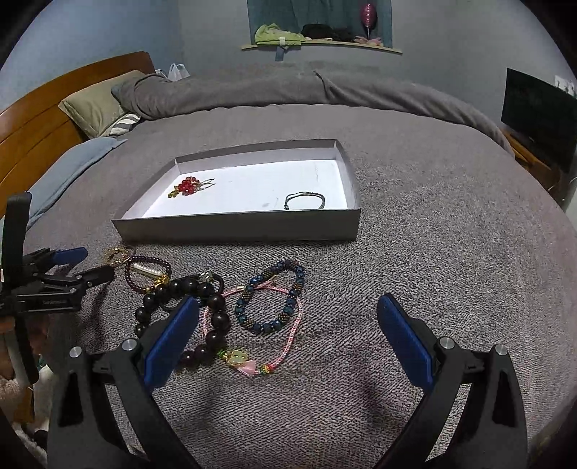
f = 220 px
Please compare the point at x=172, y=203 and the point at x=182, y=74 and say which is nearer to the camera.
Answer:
the point at x=172, y=203
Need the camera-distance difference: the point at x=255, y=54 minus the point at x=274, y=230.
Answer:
about 1.466 metres
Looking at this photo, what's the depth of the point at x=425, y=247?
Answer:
about 0.185 metres
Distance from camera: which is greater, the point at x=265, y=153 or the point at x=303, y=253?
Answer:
the point at x=265, y=153
